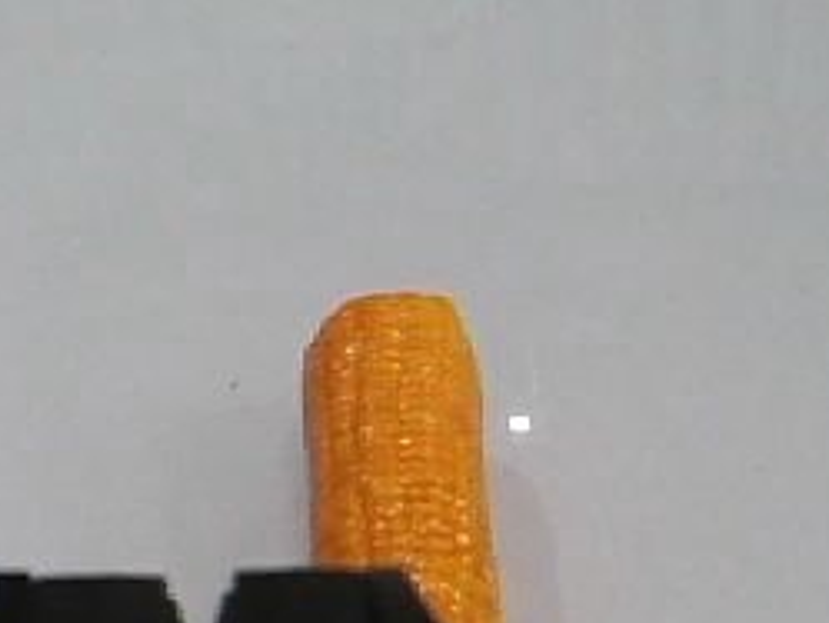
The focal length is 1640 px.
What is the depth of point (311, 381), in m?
0.398
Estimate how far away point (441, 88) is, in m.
0.615
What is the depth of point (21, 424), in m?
0.460
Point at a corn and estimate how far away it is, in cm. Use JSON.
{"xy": [404, 461], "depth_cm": 35.3}
